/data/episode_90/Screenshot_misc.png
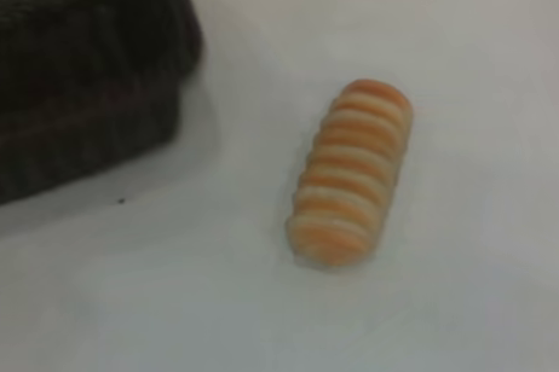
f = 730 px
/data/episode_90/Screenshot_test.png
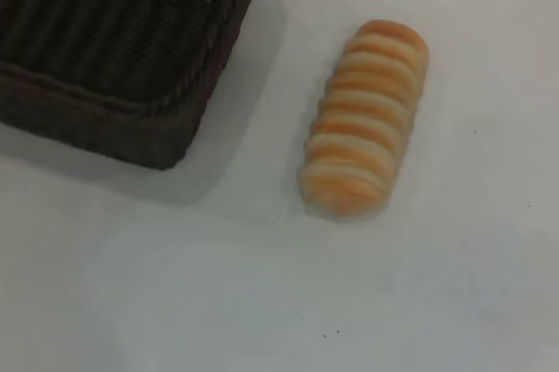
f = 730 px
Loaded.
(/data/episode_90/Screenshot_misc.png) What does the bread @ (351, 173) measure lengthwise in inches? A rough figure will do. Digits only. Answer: 5
